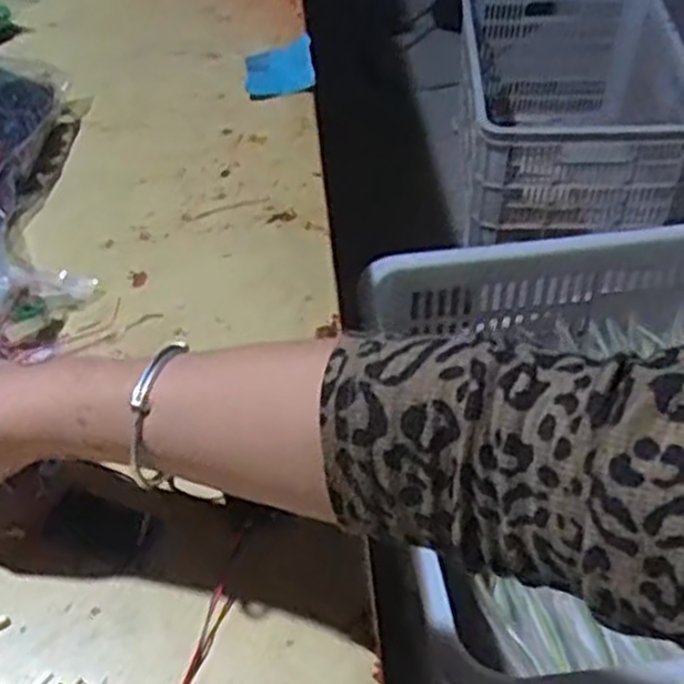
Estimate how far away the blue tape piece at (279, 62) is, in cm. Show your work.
Endpoints: (245, 66), (313, 66)
Physical size: about 6.8 cm
Size in pixels = 313 - 245 = 68 px
Focal length: about 860 px
Depth = focal length * physical size / size in pixels = 860 * 6.8 / 68 = 86.0 cm
